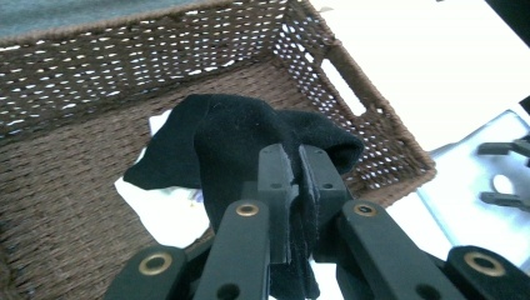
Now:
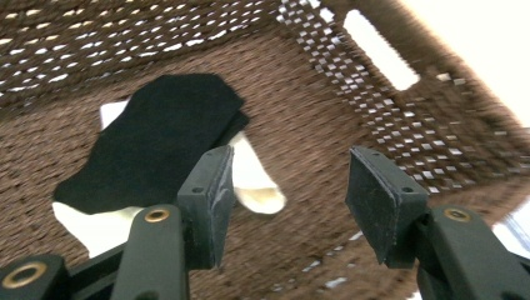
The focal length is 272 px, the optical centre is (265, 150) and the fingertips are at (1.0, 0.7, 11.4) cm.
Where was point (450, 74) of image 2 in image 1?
[383, 110]
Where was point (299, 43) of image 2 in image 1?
[289, 72]
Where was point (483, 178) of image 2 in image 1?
[402, 177]
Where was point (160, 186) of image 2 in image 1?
[194, 174]
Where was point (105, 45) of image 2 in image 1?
[149, 72]
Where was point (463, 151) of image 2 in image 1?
[391, 159]
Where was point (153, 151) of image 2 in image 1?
[188, 150]
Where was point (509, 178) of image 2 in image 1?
[413, 177]
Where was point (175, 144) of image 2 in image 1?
[204, 145]
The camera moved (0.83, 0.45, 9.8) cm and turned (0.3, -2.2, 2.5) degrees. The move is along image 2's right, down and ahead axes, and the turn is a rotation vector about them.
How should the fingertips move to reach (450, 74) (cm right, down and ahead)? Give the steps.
Same point in image 1: (383, 110)
Lens distortion: small
With the camera's turn undone = (383, 110) rotated by (-0.3, 2.2, -2.5) degrees = (394, 105)
Parallax in x = 394 - 450 = -56 px
Pixels from centre = 394 - 265 = 129 px
Depth = (focal length · move right - pixels from centre · move ahead) / parallax = (272 · 0.83 - 129 · 9.8) / (-56) = (225.76 - 1264.2) / (-56) = -1038.44 / (-56) = 18.5 cm
Right of the camera ≈ 12.8 cm
Down from the camera ≈ -5.2 cm
Offset = (right, down, depth) - fingertips = (12.8, -5.2, 18.5) - (1.0, 0.7, 11.4) = (11.8, -5.9, 7.1) cm
Between the fingers? no
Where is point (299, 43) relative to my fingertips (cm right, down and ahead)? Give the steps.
Same point in image 1: (289, 72)
Lens distortion: small
With the camera's turn undone = (289, 72) rotated by (-0.3, 2.2, -2.5) degrees = (296, 72)
Parallax in y = 72 - 43 = 29 px
Pixels from centre = 72 - 150 = -78 px
Depth = (focal length · move down - pixels from centre · move ahead) / parallax = (272 · 0.45 - (-78) · 9.8) / 29 = (122.4 - (-764.4)) / 29 = 886.8 / 29 = 30.6 cm
Right of the camera = (x - centre x) · depth / focal length = (299 - 265) · 30.6 / 272 = 3.8 cm
Down from the camera = (y - centre y) · depth / focal length = (43 - 150) · 30.6 / 272 = -12.0 cm
Offset = (right, down, depth) - fingertips = (3.8, -12.0, 30.6) - (1.0, 0.7, 11.4) = (2.8, -12.7, 19.2) cm
Between the fingers? no
